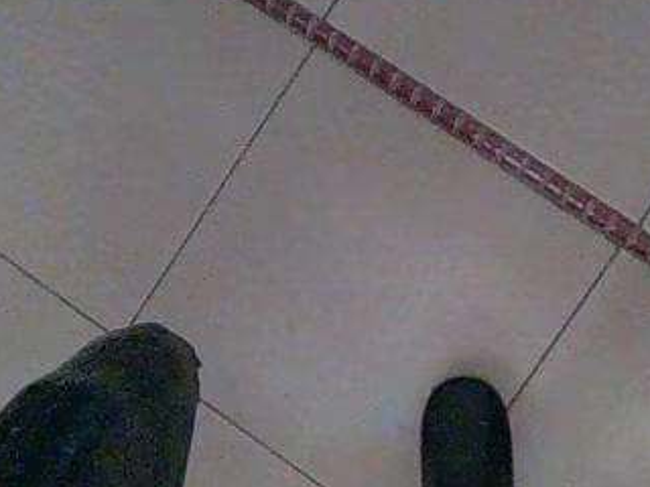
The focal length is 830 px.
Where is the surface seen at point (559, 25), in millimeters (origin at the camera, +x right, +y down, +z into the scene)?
(185, -171, 647)

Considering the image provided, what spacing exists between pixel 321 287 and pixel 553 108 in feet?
0.762

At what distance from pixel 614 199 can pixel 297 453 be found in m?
0.327

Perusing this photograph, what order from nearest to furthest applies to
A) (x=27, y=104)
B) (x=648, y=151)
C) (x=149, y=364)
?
(x=149, y=364) < (x=648, y=151) < (x=27, y=104)

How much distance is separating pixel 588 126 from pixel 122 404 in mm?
613

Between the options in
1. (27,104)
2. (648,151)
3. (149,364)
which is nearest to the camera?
(149,364)

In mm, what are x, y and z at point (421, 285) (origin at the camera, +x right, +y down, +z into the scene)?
(77, 34, 648)

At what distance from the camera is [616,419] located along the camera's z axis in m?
0.622

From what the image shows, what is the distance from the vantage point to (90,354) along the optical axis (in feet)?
0.278

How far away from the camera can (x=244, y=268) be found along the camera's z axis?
0.678 m

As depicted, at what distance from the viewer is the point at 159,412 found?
86 mm

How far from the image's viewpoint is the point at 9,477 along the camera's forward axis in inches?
2.56

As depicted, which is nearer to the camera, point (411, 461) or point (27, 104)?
point (411, 461)

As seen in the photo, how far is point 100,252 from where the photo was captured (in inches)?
27.68

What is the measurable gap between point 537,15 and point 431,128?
12.1 centimetres

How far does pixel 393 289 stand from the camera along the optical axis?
0.652 metres

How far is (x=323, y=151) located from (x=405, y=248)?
0.104 meters

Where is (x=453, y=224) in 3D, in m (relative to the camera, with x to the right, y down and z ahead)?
(0.102, -0.015, 0.645)

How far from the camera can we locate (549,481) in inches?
24.77

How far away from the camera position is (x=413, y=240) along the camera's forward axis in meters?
0.650

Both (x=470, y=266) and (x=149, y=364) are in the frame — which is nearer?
(x=149, y=364)

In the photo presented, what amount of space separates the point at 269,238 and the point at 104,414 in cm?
60.3

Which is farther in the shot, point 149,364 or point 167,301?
point 167,301
